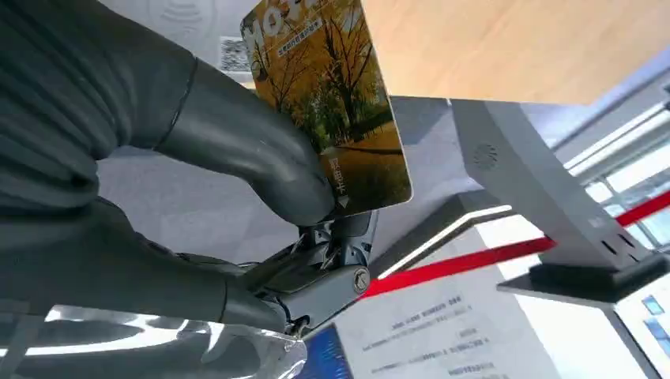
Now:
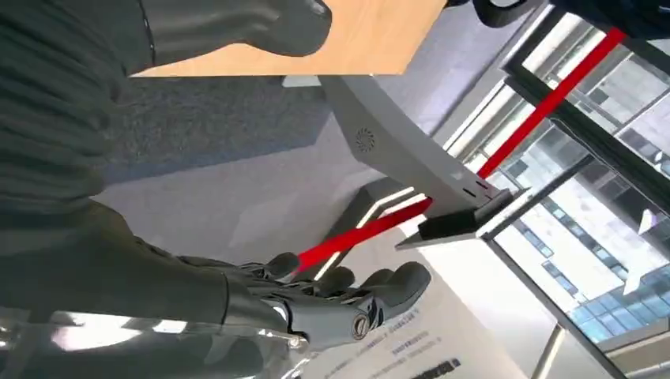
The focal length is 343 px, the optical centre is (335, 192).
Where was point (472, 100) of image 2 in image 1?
[613, 123]
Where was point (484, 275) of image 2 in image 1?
[576, 324]
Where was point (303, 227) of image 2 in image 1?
[384, 222]
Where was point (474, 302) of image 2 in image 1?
[557, 350]
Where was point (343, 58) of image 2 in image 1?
[531, 85]
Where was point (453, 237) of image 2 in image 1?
[575, 299]
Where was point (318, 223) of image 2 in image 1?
[401, 221]
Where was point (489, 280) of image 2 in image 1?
[581, 331]
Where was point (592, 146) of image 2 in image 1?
out of view
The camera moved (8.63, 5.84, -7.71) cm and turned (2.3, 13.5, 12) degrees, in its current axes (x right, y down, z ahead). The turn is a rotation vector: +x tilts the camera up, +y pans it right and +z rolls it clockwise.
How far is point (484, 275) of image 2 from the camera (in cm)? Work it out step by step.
In image 1: (576, 324)
Lens distortion: small
Without the rotation = (576, 324) rotated by (-2.3, -13.5, -12) degrees = (493, 283)
Disparity in x = 493 - 484 = 9 px, too small to triangulate
Depth by eye ≈ 400.6 cm
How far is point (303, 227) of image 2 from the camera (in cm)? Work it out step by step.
In image 1: (384, 222)
Lens distortion: small
Without the rotation = (384, 222) rotated by (-2.3, -13.5, -12) degrees = (310, 233)
Disparity in x = 310 - 303 = 7 px, too small to triangulate
Depth by eye ≈ 377.4 cm
